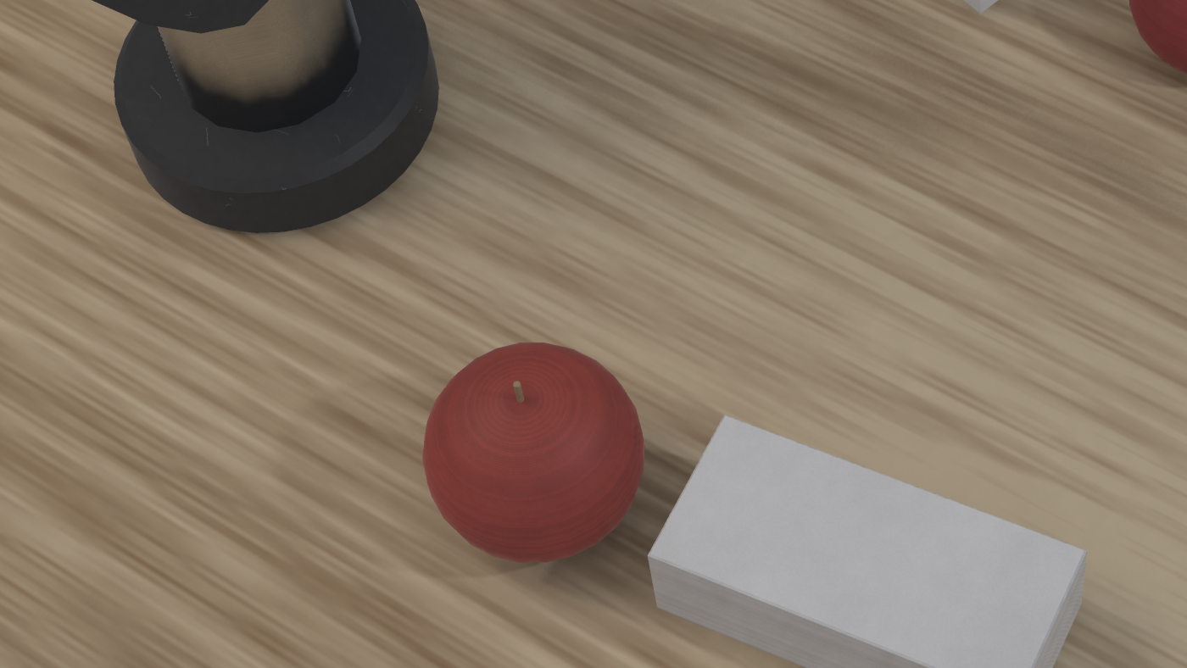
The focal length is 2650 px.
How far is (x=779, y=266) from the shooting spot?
1.03m

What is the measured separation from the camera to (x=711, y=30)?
43.10 inches

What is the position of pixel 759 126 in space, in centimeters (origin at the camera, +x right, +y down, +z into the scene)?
(6.7, -8.3, 106.5)

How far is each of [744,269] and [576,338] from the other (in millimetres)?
71

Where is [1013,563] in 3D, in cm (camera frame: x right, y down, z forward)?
(14.3, 7.8, 90.2)

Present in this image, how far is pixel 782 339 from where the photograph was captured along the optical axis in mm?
1009

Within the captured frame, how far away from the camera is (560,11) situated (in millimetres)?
1109

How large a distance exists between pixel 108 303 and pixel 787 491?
0.974 feet

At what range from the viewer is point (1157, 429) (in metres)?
0.97

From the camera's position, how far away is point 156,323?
3.426ft

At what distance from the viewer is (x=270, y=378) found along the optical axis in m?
1.02

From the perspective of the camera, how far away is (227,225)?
1.06 m

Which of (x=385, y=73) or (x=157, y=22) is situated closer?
(x=157, y=22)

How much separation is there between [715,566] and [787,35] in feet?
0.89

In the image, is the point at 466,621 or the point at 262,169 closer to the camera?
the point at 466,621

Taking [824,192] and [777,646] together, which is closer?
[777,646]
